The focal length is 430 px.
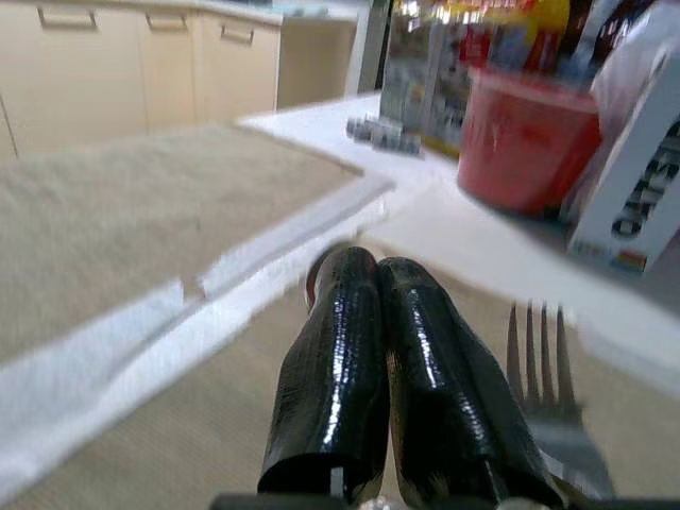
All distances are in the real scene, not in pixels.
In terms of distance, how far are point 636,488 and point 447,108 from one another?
335mm

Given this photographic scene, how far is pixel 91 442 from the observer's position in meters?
0.12

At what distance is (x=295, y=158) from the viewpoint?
0.34 meters

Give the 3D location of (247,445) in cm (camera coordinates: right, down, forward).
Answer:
(-2.7, 5.8, 12.7)

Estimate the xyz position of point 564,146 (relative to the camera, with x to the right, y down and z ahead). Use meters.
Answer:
(0.144, -0.065, 0.269)

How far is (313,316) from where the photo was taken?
7.9 centimetres

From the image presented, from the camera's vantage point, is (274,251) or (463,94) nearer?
(274,251)

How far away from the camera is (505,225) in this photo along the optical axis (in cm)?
29.2

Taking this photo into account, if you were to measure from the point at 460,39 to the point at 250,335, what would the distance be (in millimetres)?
328

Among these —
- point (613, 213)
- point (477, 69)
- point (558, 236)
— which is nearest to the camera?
point (613, 213)

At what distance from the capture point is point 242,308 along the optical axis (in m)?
0.18

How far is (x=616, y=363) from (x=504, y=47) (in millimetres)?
275

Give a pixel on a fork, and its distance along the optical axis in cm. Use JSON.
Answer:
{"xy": [555, 418], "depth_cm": 14.6}

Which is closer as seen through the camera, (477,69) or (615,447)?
(615,447)

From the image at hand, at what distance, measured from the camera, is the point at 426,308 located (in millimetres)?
75

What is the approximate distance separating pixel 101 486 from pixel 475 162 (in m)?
0.29

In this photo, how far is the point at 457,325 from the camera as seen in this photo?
0.07m

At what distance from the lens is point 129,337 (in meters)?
0.16
